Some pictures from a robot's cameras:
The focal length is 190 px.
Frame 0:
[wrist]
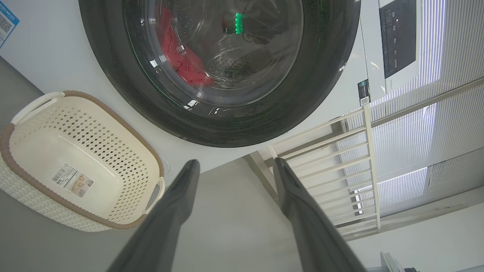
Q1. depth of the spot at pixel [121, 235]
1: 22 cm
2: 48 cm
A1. 2

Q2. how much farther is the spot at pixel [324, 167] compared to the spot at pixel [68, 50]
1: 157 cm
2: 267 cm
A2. 1

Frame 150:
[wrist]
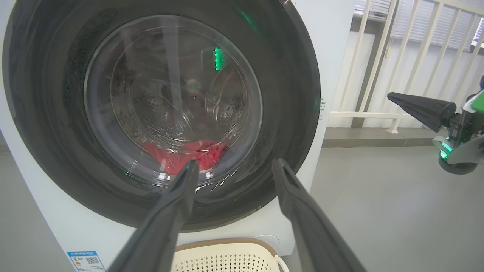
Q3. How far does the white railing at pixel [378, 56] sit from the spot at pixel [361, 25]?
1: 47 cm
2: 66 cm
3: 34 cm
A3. 3

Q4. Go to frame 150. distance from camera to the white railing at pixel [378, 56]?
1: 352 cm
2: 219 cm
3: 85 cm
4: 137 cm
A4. 4

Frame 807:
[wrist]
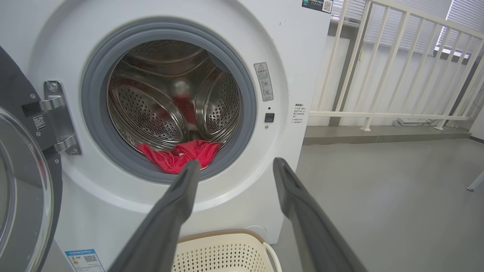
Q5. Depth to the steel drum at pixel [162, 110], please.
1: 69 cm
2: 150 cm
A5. 1

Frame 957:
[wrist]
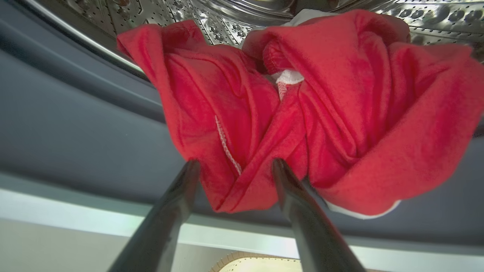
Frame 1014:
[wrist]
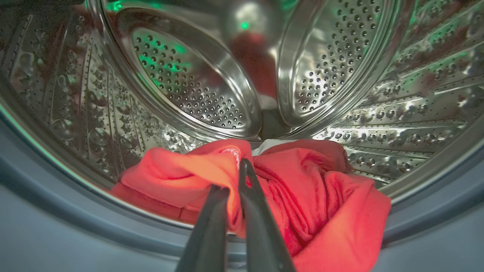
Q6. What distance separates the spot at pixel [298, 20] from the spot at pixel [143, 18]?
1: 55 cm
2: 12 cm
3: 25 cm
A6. 3

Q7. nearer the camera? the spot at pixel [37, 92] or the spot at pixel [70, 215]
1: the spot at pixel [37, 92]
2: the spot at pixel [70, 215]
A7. 2

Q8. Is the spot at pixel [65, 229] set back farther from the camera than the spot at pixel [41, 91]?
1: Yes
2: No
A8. 2

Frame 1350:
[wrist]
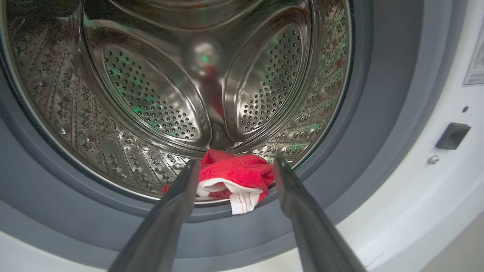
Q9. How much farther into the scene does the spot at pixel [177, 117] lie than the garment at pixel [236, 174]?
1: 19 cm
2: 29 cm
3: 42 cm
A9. 2

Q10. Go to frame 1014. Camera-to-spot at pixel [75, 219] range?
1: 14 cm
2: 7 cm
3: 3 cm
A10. 1

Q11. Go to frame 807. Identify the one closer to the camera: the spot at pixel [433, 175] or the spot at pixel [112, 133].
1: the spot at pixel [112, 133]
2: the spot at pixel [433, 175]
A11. 1

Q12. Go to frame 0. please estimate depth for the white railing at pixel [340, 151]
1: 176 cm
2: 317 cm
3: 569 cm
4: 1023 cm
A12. 1

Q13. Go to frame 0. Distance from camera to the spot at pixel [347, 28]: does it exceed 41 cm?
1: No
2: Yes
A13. 1

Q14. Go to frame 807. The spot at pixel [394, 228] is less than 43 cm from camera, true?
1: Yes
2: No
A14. 2

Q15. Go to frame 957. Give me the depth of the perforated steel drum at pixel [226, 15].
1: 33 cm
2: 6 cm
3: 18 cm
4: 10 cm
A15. 1

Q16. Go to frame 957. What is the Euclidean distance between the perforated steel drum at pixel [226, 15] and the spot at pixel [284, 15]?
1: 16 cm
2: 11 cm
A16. 2

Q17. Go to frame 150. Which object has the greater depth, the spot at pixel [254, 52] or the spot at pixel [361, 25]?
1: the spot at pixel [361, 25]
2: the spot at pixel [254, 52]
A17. 1

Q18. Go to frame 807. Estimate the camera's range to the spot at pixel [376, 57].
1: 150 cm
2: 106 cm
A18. 1

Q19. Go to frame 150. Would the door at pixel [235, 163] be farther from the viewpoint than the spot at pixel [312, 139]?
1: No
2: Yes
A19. 2

